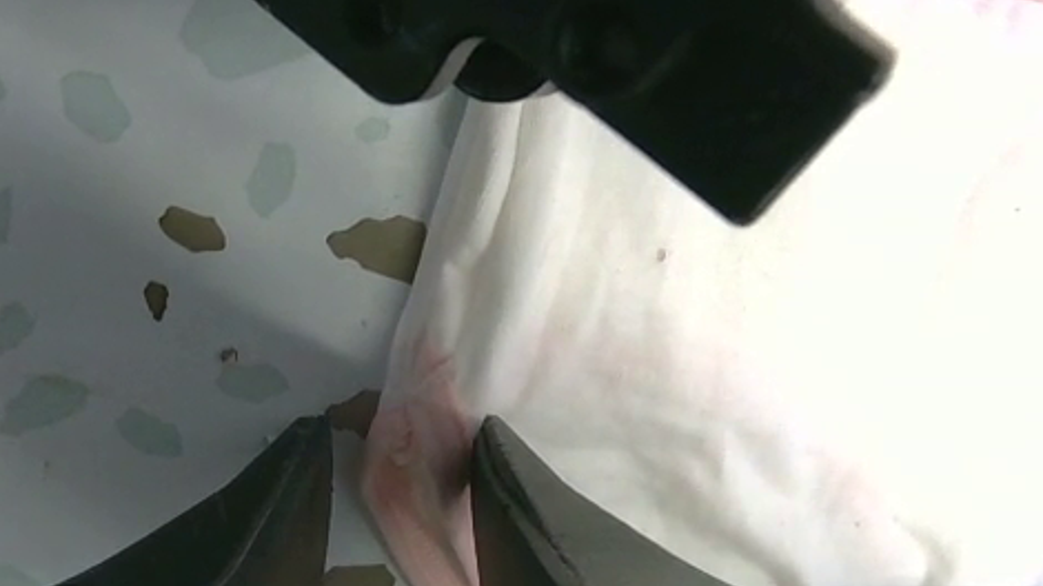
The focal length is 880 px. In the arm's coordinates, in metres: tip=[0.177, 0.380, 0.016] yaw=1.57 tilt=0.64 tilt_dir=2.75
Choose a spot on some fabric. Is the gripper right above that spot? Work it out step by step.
Fabric: at (826, 398)
Spot straight below the gripper: (389, 424)
Error right in the image ≈ 0.088 m
Error up in the image ≈ -0.003 m
Image right, in the arm's axes = (cos(yaw), sin(yaw)) = (cos(1.57), sin(1.57)) = (0.001, 1.000)
Image up, in the arm's axes = (-sin(yaw), cos(yaw)) = (-1.000, 0.001)
Move = error right × image right + error up × image up = 0.088 × (0.001, 1.000) + (-0.003) × (-1.000, 0.001) = (0.003, 0.088) m
Goal = tip + move = (0.177, 0.380) + (0.003, 0.088) = (0.180, 0.468) m
Length of the move = √(0.003² + 0.088²) = 0.088 m
Lined up (within 0.02 m)? 0.088 ≥ 0.02, so no
